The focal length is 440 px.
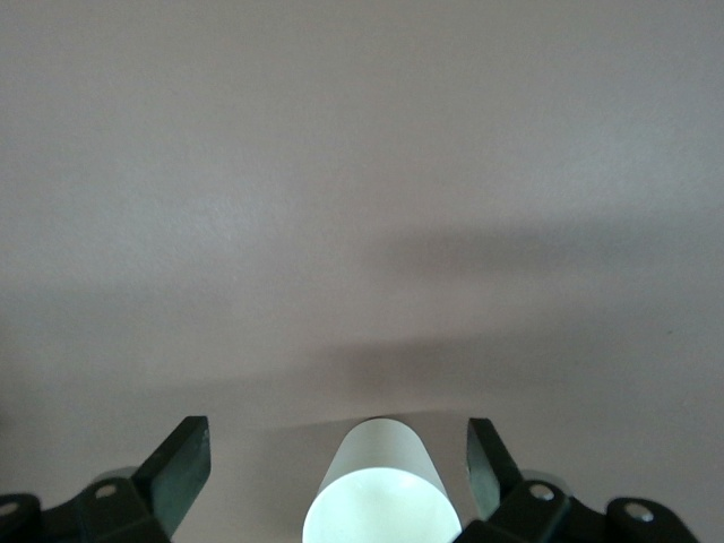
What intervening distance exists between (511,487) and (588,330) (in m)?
0.204

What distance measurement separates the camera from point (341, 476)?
212 millimetres

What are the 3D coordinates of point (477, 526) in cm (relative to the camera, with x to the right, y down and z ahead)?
(2.2, 4.9, 8.6)

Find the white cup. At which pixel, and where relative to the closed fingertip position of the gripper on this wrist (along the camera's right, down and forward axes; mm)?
(382, 488), offset (22, 80, 130)

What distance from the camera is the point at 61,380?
0.287 m

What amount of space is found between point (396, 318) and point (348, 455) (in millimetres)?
89

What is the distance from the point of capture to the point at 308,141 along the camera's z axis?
10.72 inches

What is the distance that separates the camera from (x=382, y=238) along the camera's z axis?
27.8 centimetres

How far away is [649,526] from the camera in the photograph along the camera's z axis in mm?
91

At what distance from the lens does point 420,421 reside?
0.290 m

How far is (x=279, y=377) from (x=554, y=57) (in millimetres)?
266

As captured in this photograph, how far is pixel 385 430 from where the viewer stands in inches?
10.46

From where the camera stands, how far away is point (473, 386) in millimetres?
288

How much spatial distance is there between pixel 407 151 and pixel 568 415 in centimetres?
20.3

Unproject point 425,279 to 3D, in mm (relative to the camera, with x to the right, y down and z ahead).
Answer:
(39, 2, 281)

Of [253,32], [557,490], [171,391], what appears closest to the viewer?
[557,490]

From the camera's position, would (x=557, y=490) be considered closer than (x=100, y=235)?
Yes

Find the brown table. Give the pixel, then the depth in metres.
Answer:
(362, 170), 0.274 metres

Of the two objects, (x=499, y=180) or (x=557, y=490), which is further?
(x=499, y=180)
